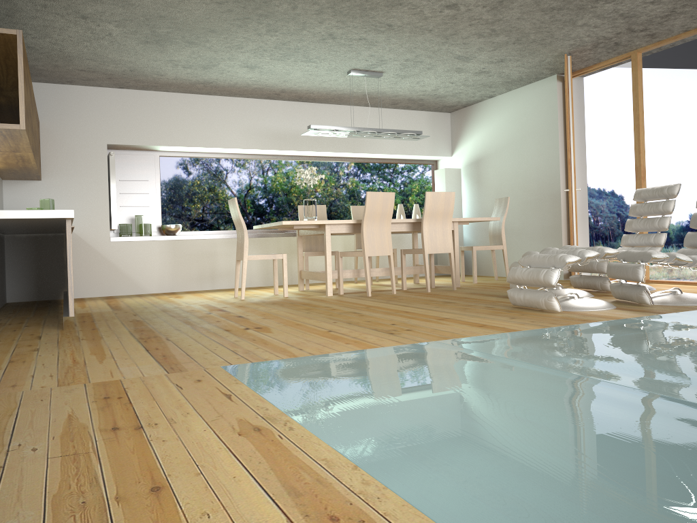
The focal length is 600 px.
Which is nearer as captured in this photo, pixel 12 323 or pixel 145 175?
pixel 12 323

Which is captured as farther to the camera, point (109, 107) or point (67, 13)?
point (109, 107)

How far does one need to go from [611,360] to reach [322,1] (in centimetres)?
357

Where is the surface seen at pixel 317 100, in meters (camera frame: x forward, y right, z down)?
(8.07, -0.41, -1.91)

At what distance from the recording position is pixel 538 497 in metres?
1.20

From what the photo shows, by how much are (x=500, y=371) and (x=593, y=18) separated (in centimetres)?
423

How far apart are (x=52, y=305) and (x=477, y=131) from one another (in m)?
5.87

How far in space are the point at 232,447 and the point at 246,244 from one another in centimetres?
453

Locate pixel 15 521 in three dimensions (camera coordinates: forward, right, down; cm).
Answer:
(117, -65, 54)

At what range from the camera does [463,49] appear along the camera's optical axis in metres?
6.12

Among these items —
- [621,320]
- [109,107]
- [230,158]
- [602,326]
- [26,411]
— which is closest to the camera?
[26,411]

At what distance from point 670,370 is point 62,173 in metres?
6.55

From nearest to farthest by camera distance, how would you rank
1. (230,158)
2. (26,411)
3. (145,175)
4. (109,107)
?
1. (26,411)
2. (109,107)
3. (145,175)
4. (230,158)

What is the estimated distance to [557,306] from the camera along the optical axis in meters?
4.03

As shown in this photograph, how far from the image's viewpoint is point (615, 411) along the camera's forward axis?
1.76 metres

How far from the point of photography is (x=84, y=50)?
18.9ft

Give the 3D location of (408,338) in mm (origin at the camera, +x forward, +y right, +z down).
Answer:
(3215, 321, 508)

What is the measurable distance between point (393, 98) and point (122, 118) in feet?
11.3

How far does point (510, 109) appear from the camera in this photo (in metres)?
7.94

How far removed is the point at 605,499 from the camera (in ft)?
3.86

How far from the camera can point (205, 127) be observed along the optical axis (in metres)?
7.58

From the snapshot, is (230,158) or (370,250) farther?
(230,158)

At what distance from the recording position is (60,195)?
6.87 m
